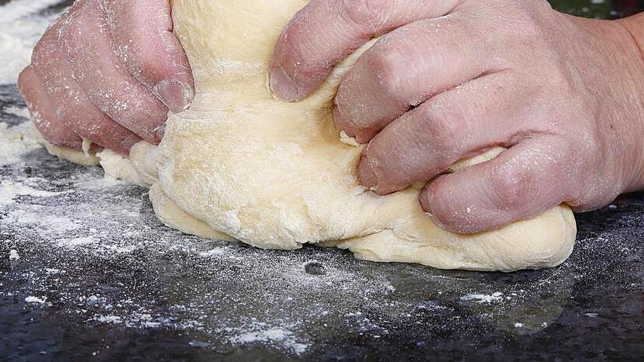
Query: Range to the dough?
Result: 50.2 centimetres
